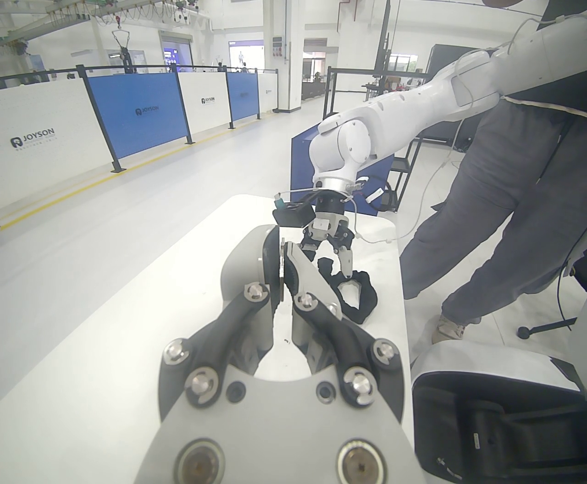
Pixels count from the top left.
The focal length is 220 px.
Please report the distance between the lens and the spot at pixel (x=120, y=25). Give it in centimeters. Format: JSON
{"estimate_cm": 379.0}
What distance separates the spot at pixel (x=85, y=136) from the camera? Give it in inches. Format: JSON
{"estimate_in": 91.2}
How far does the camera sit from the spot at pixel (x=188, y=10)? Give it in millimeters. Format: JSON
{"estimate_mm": 4679}
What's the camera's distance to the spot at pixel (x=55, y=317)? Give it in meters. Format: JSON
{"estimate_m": 1.101}
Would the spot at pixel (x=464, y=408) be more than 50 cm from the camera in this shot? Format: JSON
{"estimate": true}
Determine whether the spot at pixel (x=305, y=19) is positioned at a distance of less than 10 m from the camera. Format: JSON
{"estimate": true}
